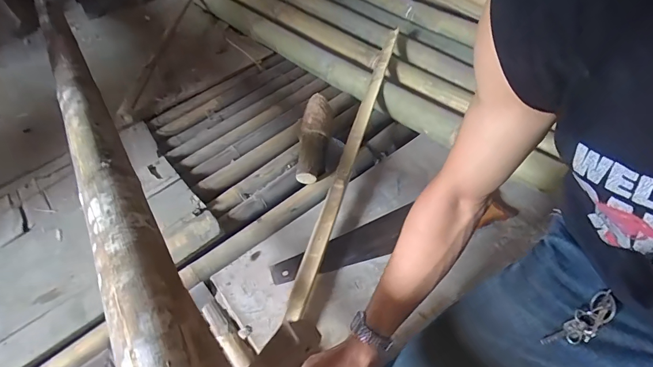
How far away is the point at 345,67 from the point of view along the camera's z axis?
1.082m

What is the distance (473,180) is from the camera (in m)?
0.417

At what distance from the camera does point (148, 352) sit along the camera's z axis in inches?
13.67

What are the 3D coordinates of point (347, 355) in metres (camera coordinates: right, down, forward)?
(0.029, 0.236, 0.516)

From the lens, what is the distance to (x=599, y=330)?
41.2 cm

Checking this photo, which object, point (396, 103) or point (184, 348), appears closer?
point (184, 348)

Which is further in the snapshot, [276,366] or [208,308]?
[208,308]

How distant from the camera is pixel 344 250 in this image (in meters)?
0.803

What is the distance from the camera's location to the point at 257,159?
1.028 m

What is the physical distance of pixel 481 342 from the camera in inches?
18.34

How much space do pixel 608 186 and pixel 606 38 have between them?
115mm

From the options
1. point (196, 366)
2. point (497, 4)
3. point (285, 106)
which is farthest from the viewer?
point (285, 106)

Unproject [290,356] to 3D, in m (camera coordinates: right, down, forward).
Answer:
(-0.039, 0.190, 0.413)

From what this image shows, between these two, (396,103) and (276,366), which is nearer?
(276,366)

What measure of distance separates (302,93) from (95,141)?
0.669 metres

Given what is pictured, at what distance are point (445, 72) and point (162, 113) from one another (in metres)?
0.885

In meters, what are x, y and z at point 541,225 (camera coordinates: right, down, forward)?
(0.473, 0.092, 0.828)

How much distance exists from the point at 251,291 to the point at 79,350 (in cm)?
33.2

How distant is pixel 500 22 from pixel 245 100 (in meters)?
1.021

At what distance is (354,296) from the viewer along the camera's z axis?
2.443 feet

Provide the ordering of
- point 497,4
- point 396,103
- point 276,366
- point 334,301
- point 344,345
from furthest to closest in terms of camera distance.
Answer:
1. point 396,103
2. point 334,301
3. point 344,345
4. point 276,366
5. point 497,4

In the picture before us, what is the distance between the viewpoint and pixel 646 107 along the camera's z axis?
0.238m

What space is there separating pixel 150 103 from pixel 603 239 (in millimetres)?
1214
